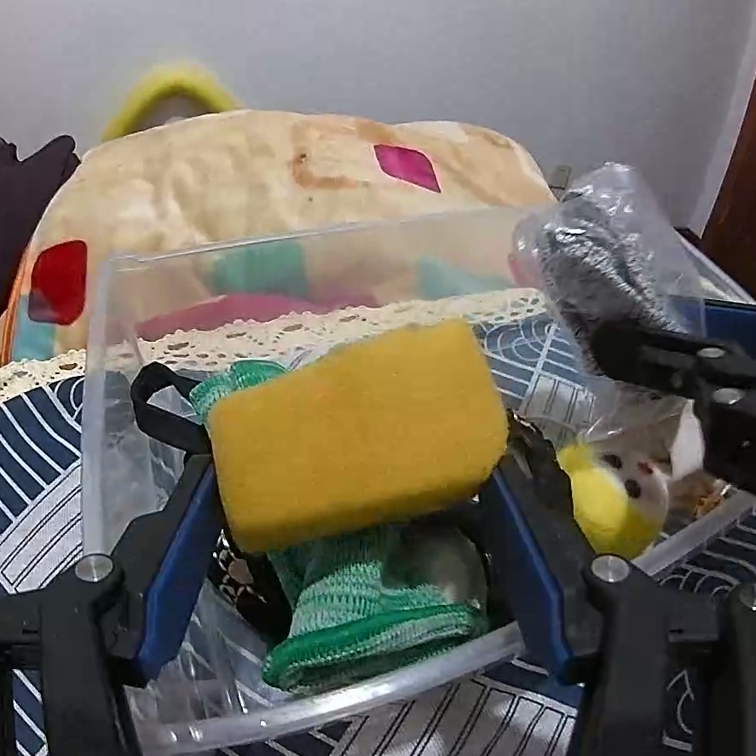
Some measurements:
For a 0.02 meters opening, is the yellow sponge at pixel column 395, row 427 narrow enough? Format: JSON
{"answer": false}
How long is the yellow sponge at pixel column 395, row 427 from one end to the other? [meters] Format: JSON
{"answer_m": 0.060}
